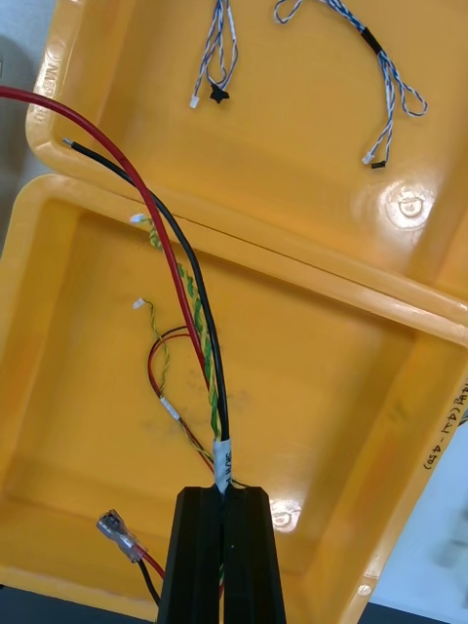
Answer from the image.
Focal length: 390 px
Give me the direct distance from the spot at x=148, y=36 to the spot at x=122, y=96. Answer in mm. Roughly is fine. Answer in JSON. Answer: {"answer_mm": 45}
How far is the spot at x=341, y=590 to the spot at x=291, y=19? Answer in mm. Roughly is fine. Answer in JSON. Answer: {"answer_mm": 454}
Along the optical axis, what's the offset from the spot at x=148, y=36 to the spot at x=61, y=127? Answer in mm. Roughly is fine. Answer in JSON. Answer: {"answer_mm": -42}
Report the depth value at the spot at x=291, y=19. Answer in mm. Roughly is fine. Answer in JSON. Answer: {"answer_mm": 279}
